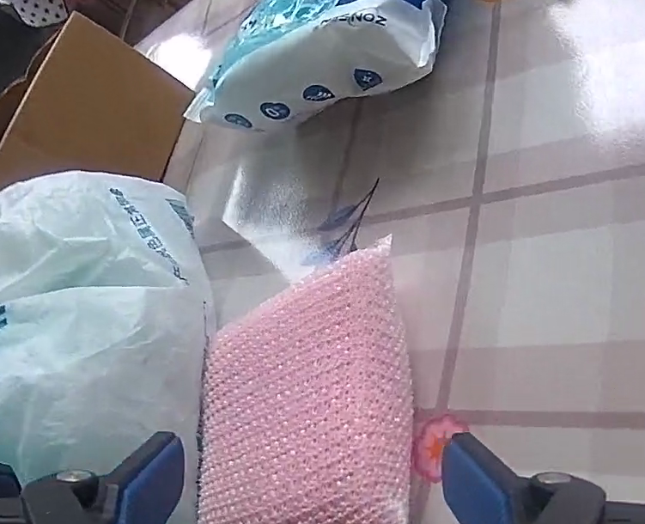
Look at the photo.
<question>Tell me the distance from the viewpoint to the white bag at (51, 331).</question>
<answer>It's about 8.5in away.</answer>
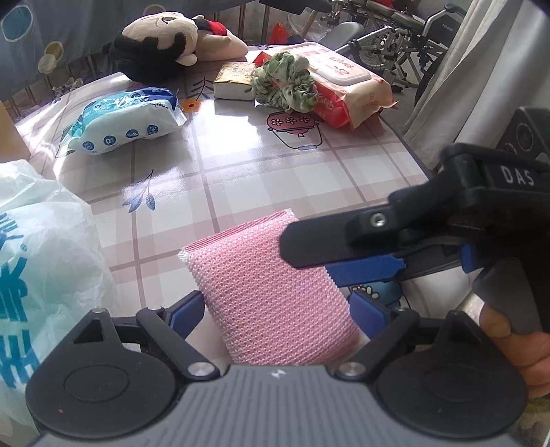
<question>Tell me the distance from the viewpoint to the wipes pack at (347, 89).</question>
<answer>It's about 10.5in away.</answer>
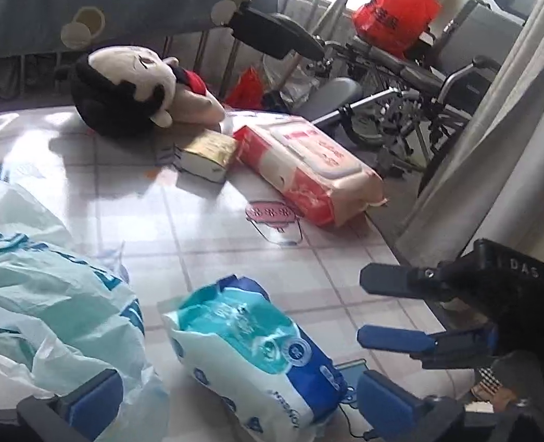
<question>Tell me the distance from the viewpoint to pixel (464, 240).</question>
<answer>It's about 41.9in away.</answer>
